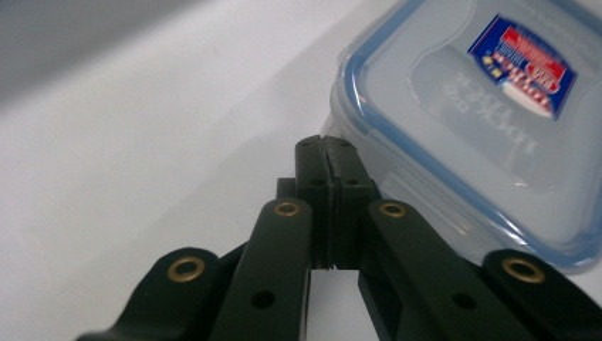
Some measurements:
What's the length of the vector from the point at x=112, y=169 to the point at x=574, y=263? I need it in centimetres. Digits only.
18.3
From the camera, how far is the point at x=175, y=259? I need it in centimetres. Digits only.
6.1
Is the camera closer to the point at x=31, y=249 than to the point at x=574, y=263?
yes
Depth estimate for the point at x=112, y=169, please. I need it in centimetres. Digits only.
11.4
